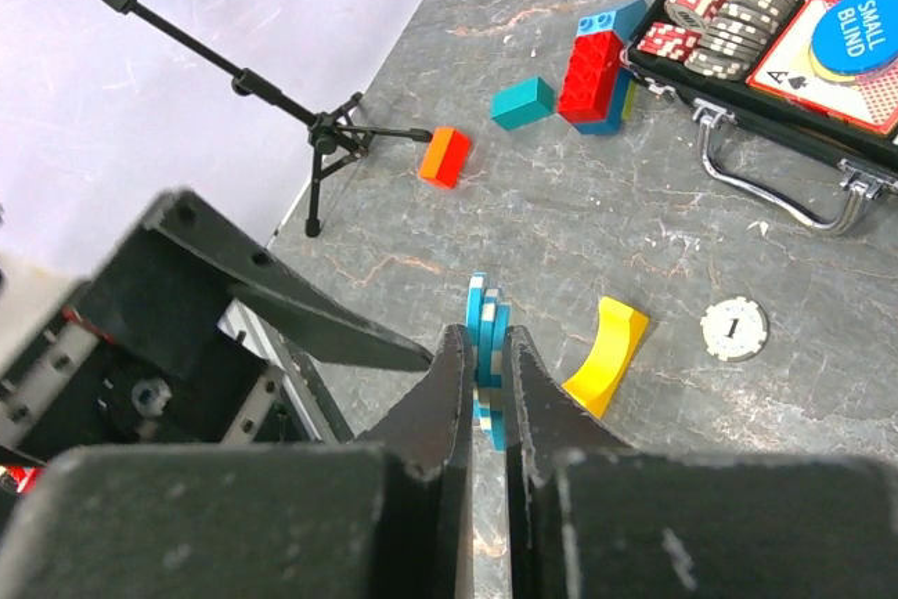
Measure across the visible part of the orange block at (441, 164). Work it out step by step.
Actual size ~ 5.6 cm
Edge pixels: (433, 185), (456, 130)
Apparent size = sqrt((456 - 433)**2 + (185 - 130)**2) = 60 px
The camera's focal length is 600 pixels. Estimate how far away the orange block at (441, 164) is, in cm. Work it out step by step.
Depth = focal length * actual size / apparent size = 600 * 5.6 / 60 = 56.0 cm
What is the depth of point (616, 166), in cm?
45.3
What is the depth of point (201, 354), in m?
0.255
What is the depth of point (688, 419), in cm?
35.8
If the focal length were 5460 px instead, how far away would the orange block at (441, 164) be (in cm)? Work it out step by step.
Depth = focal length * actual size / apparent size = 5460 * 5.6 / 60 = 509.6 cm
